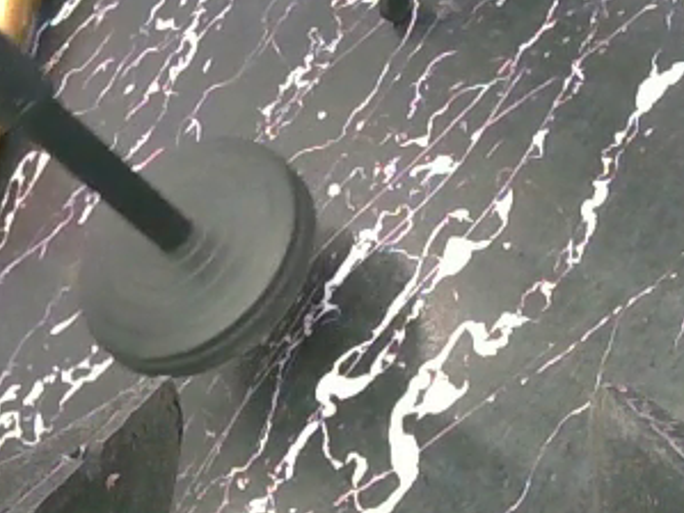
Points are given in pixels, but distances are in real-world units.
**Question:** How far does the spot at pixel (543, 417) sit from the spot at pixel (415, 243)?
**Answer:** approximately 10.2cm

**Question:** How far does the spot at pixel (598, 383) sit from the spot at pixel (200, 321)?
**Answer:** approximately 15.5cm

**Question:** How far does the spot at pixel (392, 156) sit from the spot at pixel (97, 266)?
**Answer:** approximately 14.3cm

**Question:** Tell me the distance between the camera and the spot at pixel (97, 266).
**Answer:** approximately 39.0cm

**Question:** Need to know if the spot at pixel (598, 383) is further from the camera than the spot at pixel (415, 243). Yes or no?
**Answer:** no

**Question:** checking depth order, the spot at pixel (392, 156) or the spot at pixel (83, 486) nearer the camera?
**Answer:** the spot at pixel (83, 486)

